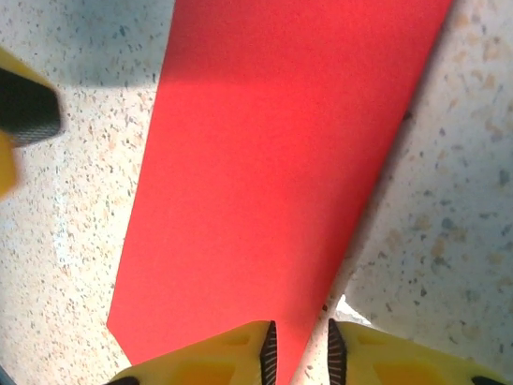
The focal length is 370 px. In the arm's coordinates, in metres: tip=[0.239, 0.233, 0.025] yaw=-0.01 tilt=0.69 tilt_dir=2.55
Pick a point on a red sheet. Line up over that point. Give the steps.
Red sheet: at (290, 75)
Spot straight below the gripper: (337, 315)
Gap right in the picture: about -0.015 m
Gap up in the picture: about 0.070 m
Picture right, in the arm's axes = (cos(yaw), sin(yaw)) = (cos(-0.01), sin(-0.01)) = (1.000, -0.010)
Picture up, in the arm's axes = (-sin(yaw), cos(yaw)) = (0.010, 1.000)
Move = gap right * picture right + gap up * picture up = -0.015 * (1.000, -0.010) + 0.070 * (0.010, 1.000) = (-0.014, 0.070) m
New position = tip + move = (0.239, 0.233) + (-0.014, 0.070) = (0.225, 0.303) m
Distance to move = sqrt((-0.014)^2 + 0.070^2) = 0.071 m
Lined up before the move (within 0.02 m)? 0.071 >= 0.02, so no
